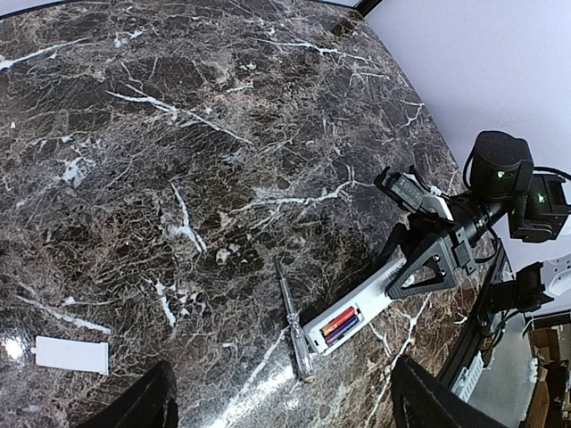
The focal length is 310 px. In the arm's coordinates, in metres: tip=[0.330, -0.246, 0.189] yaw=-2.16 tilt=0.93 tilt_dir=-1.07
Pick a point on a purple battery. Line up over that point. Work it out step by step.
Purple battery: at (353, 320)
Where the gripper would land: (174, 346)
Error right in the picture ≈ 0.177 m
Error up in the picture ≈ 0.023 m
Picture right, in the arm's axes = (cos(yaw), sin(yaw)) = (cos(-2.16), sin(-2.16)) = (-0.556, -0.831)
Picture up, in the arm's axes = (-sin(yaw), cos(yaw)) = (0.831, -0.556)
Move = error right · picture right + error up · picture up = 0.177 · (-0.556, -0.831) + 0.023 · (0.831, -0.556) = (-0.079, -0.160) m
Goal = tip + move = (0.330, -0.246) + (-0.079, -0.160) = (0.251, -0.406) m
Length of the move = √((-0.079)² + (-0.160)²) = 0.178 m
Lined up before the move (within 0.02 m)? 0.178 ≥ 0.02, so no
